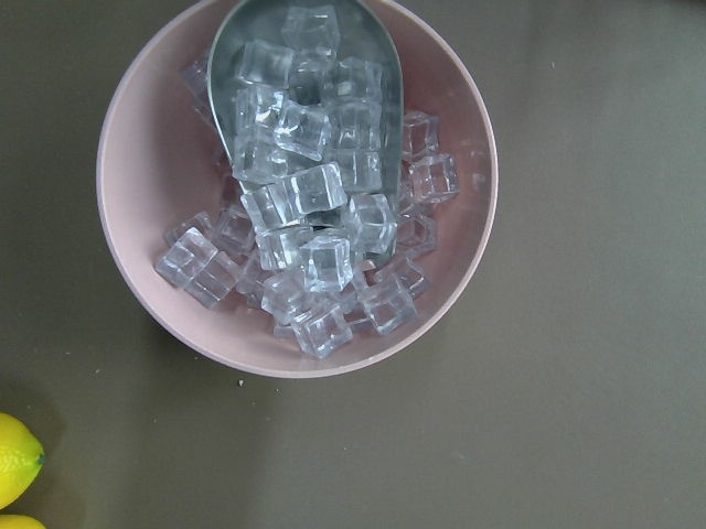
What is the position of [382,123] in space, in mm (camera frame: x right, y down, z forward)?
(15, -73, 267)

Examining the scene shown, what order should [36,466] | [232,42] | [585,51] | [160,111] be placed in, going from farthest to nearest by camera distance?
[585,51] > [36,466] > [160,111] > [232,42]

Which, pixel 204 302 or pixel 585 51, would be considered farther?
pixel 585 51

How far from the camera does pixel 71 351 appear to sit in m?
0.35

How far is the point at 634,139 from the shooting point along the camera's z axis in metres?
0.35

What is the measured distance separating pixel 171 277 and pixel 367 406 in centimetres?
15.9

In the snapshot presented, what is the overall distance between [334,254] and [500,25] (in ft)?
0.70

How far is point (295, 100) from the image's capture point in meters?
0.27

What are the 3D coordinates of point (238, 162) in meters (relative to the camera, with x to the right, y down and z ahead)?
(-0.060, -0.052, 0.266)

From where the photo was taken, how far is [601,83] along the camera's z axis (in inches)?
13.83

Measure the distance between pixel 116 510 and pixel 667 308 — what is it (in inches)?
15.98

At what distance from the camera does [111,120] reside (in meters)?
0.26

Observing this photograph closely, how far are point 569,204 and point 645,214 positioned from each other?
0.174 feet

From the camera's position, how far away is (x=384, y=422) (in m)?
0.35

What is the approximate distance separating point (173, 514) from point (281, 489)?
77 millimetres

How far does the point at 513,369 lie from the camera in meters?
0.35

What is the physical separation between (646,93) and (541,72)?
75 millimetres

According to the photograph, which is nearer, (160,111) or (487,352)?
(160,111)

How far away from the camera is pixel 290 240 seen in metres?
0.27

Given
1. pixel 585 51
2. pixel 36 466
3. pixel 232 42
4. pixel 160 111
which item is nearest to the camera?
pixel 232 42

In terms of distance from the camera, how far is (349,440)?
35.2 cm

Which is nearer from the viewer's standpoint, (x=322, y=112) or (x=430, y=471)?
(x=322, y=112)

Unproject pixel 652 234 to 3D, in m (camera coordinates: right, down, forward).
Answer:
(0.205, -0.020, 0.351)
